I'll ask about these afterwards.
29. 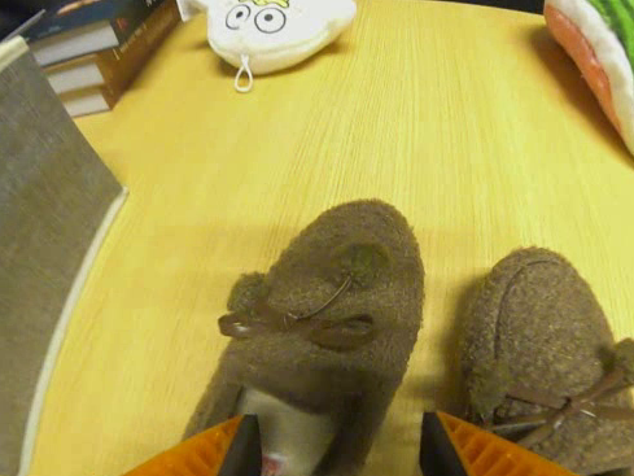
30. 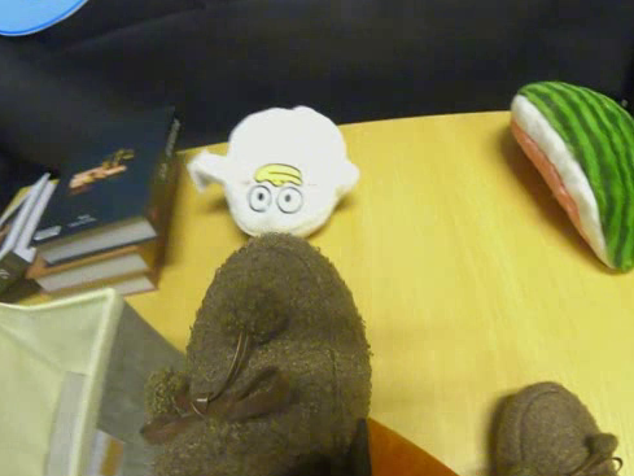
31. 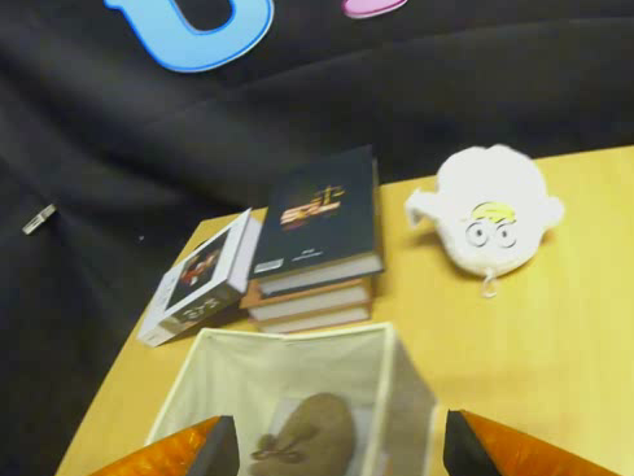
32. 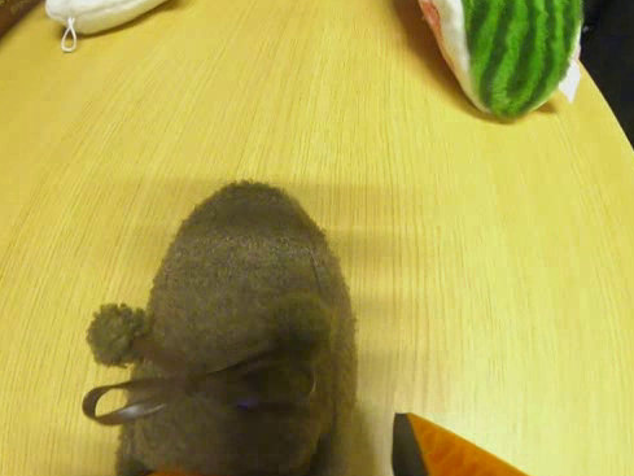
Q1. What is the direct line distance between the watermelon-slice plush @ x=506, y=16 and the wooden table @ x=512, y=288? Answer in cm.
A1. 21.7 cm.

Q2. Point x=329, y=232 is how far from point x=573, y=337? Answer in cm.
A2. 15.7 cm.

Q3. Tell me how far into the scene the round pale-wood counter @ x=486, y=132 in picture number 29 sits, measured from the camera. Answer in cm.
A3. 32.9 cm.

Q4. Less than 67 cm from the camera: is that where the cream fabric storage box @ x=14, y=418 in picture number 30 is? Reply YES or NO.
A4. YES.

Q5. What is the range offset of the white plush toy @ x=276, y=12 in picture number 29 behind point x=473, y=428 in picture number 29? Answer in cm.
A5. 23.0 cm.

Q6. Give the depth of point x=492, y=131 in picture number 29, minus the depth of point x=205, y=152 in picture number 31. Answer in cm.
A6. -52.9 cm.

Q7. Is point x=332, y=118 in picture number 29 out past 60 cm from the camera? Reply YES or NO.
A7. NO.

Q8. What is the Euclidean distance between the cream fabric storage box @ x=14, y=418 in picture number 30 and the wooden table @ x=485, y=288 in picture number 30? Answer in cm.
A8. 50.8 cm.

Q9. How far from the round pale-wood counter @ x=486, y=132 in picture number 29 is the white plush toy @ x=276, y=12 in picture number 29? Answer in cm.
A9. 23.3 cm.

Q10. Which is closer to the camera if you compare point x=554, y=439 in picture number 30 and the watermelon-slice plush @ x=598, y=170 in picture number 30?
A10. Point x=554, y=439 in picture number 30.

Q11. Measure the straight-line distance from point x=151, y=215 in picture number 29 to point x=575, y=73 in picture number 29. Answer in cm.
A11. 47.1 cm.

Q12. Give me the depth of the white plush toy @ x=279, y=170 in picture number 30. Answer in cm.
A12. 46.4 cm.

